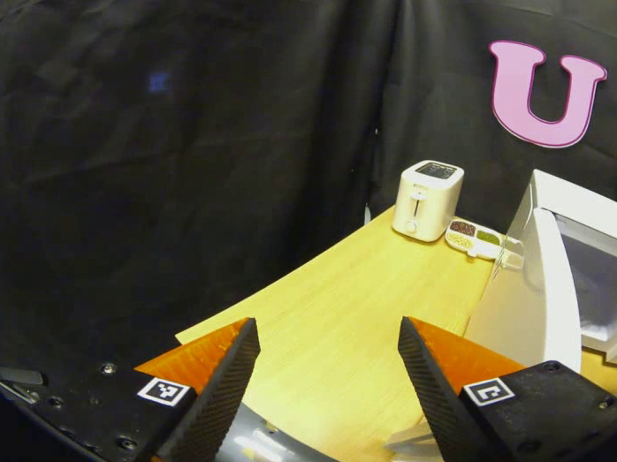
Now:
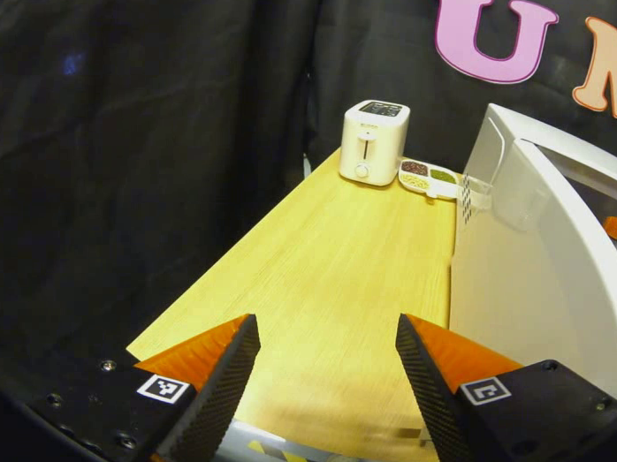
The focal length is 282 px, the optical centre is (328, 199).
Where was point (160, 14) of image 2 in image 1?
[246, 69]
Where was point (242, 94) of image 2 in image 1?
[315, 145]
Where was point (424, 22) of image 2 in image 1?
[482, 83]
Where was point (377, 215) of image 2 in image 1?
[418, 266]
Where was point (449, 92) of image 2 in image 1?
[504, 156]
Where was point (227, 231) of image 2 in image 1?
[284, 262]
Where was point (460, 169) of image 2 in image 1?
[504, 230]
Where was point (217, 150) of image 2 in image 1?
[287, 192]
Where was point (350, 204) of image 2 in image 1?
[396, 254]
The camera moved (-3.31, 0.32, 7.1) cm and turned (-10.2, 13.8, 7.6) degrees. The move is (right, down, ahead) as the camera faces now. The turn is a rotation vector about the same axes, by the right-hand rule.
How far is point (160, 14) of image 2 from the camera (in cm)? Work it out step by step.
Same point in image 1: (246, 69)
Lens distortion: too large to triangulate
Depth by eye ~ 28.6 cm
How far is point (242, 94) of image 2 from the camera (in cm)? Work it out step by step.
Same point in image 1: (315, 145)
Lens distortion: too large to triangulate
Depth by eye ~ 52.9 cm
